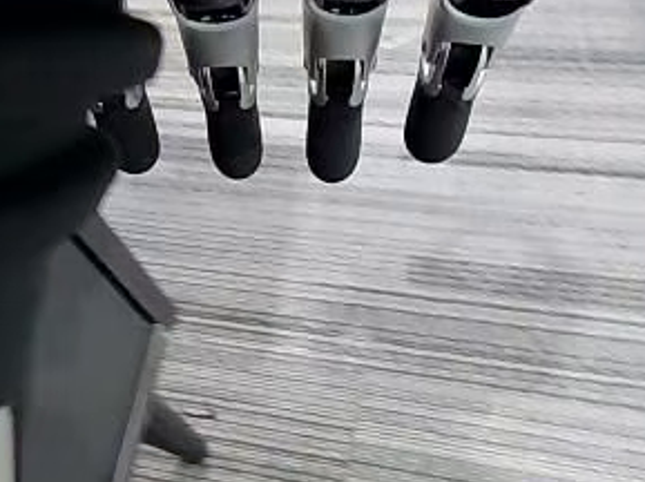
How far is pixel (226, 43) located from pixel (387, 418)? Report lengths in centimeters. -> 49 cm
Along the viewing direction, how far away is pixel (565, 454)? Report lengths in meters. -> 0.57 m
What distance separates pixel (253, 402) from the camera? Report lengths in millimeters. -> 619 mm
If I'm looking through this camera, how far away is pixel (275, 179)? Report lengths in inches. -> 29 in
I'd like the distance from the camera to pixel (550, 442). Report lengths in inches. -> 22 in
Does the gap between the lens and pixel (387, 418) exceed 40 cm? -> yes
